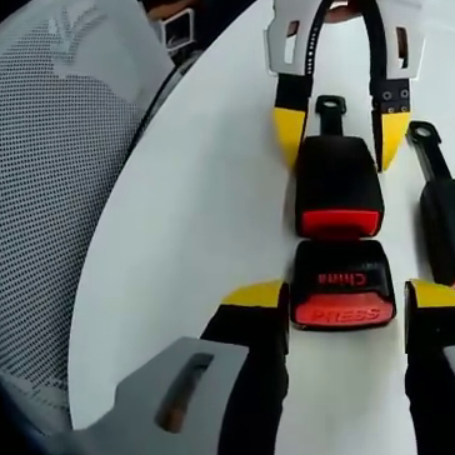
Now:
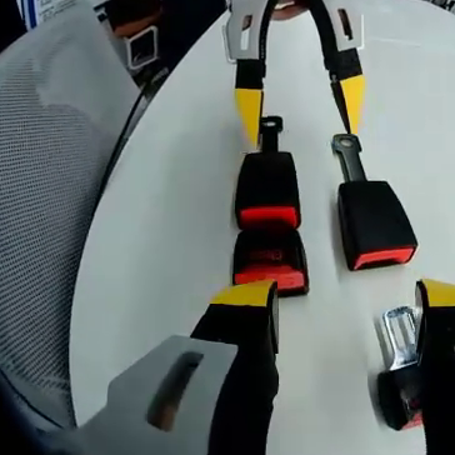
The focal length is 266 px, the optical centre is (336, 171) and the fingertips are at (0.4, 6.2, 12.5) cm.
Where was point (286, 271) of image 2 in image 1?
[371, 301]
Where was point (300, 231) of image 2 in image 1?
[382, 244]
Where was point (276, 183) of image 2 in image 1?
[346, 178]
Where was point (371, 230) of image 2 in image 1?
out of view
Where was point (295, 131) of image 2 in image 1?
[360, 119]
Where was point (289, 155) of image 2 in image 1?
[361, 141]
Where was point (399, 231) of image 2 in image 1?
out of view
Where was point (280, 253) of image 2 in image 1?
[363, 277]
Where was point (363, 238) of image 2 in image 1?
out of view
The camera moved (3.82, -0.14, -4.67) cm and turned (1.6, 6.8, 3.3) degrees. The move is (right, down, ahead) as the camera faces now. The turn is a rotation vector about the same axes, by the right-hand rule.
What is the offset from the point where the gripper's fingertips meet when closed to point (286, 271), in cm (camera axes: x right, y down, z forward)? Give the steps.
Match in image 1: (371, 301)
Lens distortion: too large to triangulate
Depth ~ 15.9 cm
Right of the camera ~ -3.2 cm
Down from the camera ~ 6.4 cm
From the fingertips = (right, down, depth) - fingertips = (-3.2, 6.4, 15.9) - (0.4, 6.2, 12.5) = (-3.6, 0.2, 3.4) cm
Would closing now pinch that exact spot? no
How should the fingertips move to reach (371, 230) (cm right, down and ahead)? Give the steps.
Match in image 1: out of view, so can't triangulate
Depth ~ 18.7 cm
Right of the camera ~ 2.5 cm
Down from the camera ~ 4.3 cm
From the fingertips = (right, down, depth) - fingertips = (2.5, 4.3, 18.7) - (0.4, 6.2, 12.5) = (2.1, -1.9, 6.2) cm
Would closing now pinch that exact spot? no
